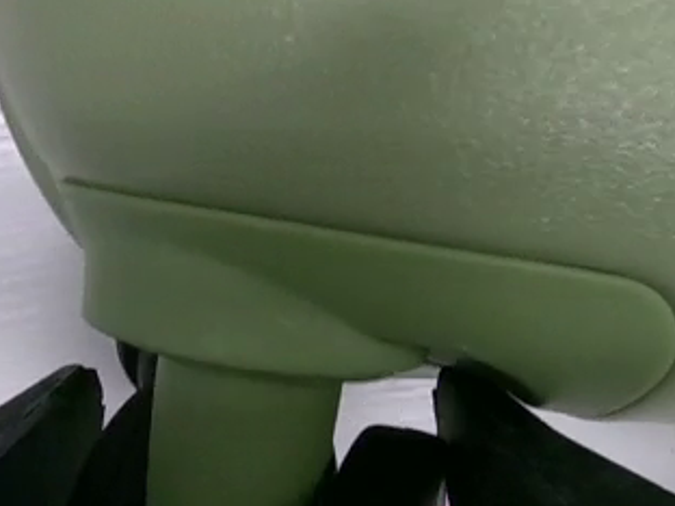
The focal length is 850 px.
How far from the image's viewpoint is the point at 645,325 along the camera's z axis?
99 millimetres

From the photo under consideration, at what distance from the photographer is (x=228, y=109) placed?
0.089m

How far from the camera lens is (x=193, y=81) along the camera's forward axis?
0.288 feet

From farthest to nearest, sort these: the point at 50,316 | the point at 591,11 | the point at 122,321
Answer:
the point at 50,316, the point at 122,321, the point at 591,11

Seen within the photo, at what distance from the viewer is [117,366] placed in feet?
0.968

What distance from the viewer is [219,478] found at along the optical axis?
0.112 meters

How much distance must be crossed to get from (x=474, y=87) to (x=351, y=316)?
0.032 metres

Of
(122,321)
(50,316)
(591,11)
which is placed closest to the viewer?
(591,11)

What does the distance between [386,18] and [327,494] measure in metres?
0.067

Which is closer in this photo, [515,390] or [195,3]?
[195,3]

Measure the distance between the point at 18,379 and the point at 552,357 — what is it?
0.231 m

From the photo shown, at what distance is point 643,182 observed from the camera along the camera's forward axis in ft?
0.296

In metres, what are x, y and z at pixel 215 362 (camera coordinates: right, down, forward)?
(-0.015, 0.014, 0.106)

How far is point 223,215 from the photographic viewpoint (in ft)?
0.318

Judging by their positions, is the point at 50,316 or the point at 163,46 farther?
the point at 50,316

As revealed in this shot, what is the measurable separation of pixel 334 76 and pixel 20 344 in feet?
0.762

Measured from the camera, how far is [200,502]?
0.369 ft

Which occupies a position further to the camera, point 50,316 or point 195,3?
point 50,316

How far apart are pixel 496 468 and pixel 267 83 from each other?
5.4 cm

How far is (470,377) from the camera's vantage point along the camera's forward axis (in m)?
0.126

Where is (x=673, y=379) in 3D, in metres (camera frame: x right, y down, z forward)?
(0.041, 0.016, 0.105)

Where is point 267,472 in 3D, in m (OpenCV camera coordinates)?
(-0.009, 0.029, 0.112)

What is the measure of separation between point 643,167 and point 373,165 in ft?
0.092
